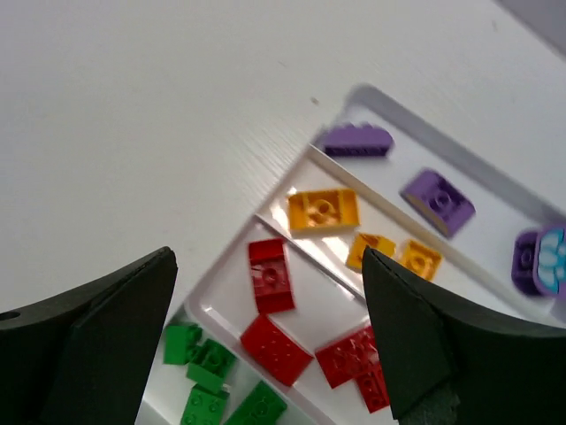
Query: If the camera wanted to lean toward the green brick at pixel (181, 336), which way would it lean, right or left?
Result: left
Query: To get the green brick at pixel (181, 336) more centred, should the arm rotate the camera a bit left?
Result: yes
